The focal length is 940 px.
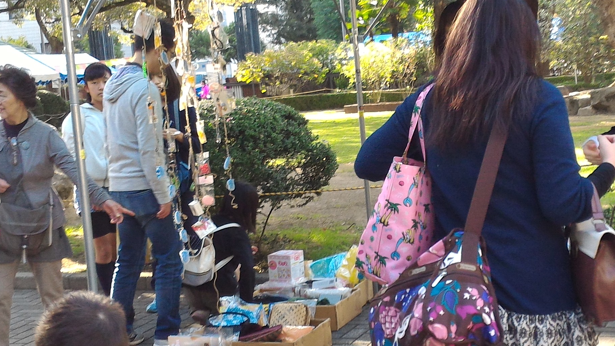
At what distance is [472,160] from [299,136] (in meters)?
5.61

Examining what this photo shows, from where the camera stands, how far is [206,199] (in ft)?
19.0

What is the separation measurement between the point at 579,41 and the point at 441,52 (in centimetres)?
2036

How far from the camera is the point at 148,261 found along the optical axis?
8309mm

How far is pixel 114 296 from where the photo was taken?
573 cm

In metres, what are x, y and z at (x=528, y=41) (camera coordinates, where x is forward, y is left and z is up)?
(2.42, -0.58, 0.34)

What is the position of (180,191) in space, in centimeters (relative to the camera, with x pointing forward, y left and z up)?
(595, 79, -12)

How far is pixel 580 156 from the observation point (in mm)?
12489

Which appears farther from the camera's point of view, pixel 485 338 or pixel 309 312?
pixel 309 312

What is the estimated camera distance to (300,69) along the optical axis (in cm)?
3527

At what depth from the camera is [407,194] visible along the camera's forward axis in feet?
8.60

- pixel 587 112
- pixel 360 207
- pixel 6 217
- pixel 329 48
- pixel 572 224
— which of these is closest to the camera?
pixel 572 224

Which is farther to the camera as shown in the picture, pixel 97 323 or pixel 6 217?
pixel 6 217

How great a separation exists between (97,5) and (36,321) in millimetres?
3421

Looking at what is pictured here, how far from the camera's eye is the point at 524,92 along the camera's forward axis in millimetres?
2364

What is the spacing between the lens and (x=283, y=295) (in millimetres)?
6537

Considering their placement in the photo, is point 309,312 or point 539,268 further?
point 309,312

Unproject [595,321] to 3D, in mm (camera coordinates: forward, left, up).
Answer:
(2443, -762, -394)

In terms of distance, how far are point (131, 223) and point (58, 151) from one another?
0.61 meters

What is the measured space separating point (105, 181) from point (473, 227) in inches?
179

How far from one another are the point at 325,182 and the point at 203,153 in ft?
8.62

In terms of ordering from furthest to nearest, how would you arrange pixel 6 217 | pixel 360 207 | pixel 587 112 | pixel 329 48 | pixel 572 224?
pixel 329 48, pixel 587 112, pixel 360 207, pixel 6 217, pixel 572 224

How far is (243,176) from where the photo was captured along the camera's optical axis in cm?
790
